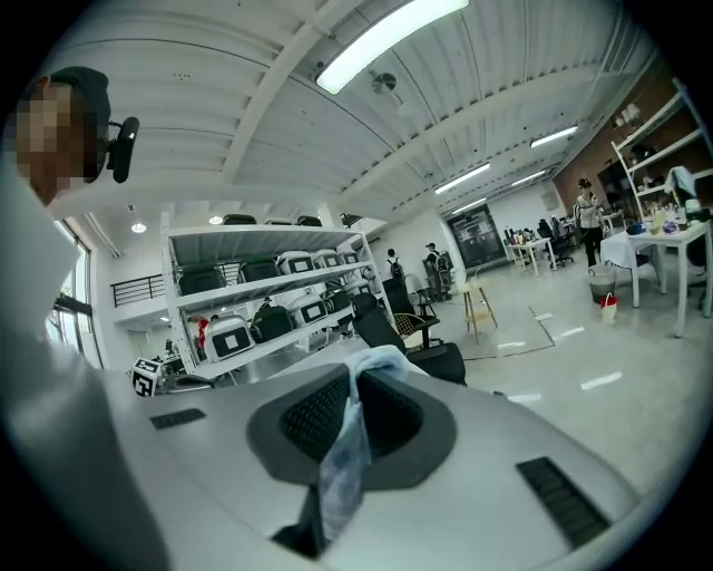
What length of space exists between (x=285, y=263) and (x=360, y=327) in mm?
834

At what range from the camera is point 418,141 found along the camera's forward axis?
6.299 ft

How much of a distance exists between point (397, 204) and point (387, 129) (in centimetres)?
261.9

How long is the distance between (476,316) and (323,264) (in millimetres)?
2042

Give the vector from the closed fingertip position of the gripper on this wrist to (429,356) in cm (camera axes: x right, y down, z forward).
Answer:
(44.1, 38.3, 77.8)

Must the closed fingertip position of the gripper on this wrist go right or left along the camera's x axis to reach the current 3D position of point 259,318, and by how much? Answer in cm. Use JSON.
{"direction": "left", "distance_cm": 72.9}

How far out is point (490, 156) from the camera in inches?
104.12

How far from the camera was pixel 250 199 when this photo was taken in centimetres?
177.4

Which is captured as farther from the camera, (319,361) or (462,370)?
(319,361)

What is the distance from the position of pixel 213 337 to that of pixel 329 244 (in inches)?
66.80

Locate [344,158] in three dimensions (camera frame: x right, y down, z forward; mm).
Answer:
(-144, -1736, 2069)

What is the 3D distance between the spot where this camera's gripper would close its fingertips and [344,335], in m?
2.130

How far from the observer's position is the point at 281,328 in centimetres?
127.6

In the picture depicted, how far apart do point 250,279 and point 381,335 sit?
1084 millimetres

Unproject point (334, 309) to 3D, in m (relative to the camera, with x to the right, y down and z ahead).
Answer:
(-0.204, 0.282, 1.669)

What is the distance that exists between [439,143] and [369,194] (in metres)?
1.647

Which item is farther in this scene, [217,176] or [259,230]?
[217,176]

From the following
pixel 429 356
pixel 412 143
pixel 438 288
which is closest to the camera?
pixel 429 356

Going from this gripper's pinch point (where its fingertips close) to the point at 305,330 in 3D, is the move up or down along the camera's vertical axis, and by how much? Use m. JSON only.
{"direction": "down", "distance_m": 0.316}

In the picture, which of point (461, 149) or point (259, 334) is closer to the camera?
point (259, 334)

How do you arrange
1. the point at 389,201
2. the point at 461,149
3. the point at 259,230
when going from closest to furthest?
the point at 259,230
the point at 461,149
the point at 389,201

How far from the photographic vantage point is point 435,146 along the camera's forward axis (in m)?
2.187

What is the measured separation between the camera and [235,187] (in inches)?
59.42

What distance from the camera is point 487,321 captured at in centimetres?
222.6

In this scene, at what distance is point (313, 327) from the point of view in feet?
4.143

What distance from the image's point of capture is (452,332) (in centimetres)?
241.7

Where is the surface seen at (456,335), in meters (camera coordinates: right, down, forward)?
(1.563, 0.829, 2.301)
